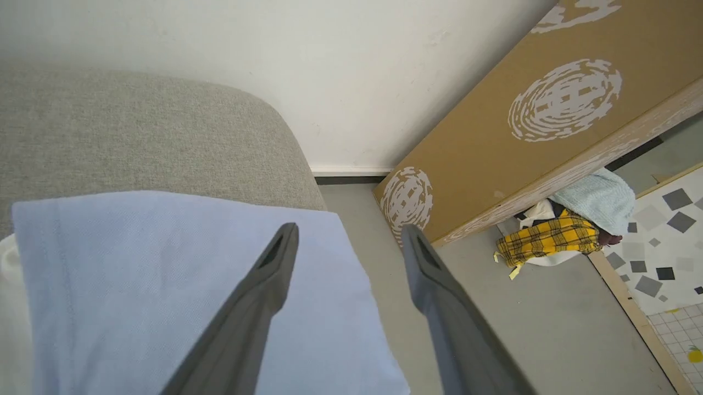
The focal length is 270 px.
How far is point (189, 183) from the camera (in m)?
0.228
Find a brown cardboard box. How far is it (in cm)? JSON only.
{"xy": [594, 84], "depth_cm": 43.9}
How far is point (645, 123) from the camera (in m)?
0.422
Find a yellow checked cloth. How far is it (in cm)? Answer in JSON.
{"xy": [567, 233], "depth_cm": 84.5}
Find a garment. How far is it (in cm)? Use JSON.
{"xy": [599, 196], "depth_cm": 81.4}
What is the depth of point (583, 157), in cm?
48.5
